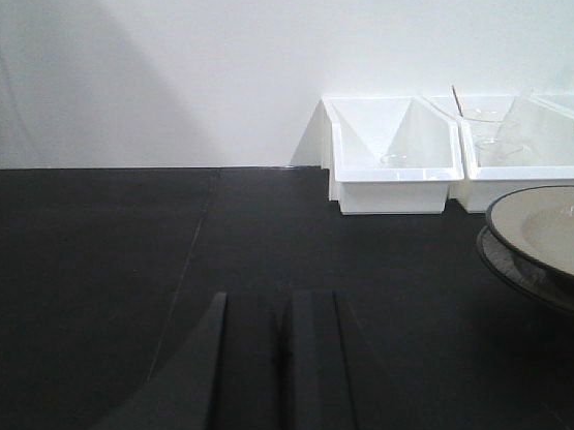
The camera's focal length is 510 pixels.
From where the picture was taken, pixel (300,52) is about 773 mm away.
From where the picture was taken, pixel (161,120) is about 811 mm away.
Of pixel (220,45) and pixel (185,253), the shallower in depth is pixel (185,253).
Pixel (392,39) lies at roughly 768 mm from the camera.
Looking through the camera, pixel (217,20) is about 753 mm away.
